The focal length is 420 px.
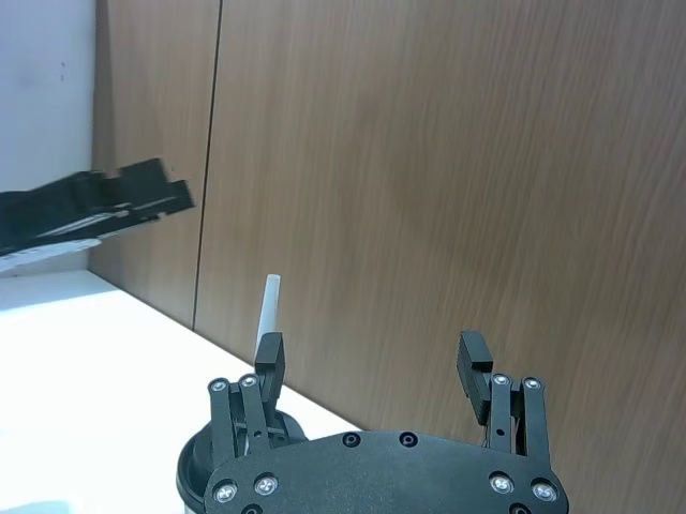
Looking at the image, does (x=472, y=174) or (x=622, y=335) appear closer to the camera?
(x=622, y=335)

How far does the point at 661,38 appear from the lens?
28.8 centimetres

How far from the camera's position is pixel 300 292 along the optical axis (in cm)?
51.2

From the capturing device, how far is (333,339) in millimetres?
488

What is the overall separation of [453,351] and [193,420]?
285mm

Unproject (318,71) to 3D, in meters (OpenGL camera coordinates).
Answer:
(-0.029, 0.207, -0.467)

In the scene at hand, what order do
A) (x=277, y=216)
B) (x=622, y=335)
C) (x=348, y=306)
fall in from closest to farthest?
1. (x=622, y=335)
2. (x=348, y=306)
3. (x=277, y=216)

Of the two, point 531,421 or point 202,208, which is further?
point 202,208

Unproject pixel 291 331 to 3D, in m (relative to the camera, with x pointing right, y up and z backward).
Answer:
(-0.068, -0.093, -0.528)

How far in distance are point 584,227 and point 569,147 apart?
6.4 centimetres

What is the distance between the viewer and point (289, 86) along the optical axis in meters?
0.494

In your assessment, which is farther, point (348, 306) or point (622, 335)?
point (348, 306)

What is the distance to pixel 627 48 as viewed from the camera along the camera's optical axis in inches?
11.80

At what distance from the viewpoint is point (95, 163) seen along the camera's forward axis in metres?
0.808

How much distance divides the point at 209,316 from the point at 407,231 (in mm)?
355

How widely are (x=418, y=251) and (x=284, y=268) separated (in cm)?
18.5

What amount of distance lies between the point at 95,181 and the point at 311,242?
31.4cm

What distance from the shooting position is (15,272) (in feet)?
2.521

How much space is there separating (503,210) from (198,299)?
465 mm

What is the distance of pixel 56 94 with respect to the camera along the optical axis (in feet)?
2.443

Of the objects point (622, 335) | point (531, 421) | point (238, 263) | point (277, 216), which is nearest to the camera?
point (531, 421)

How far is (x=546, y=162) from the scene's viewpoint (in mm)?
339

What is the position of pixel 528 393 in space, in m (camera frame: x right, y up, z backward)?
(0.062, -0.046, -0.142)
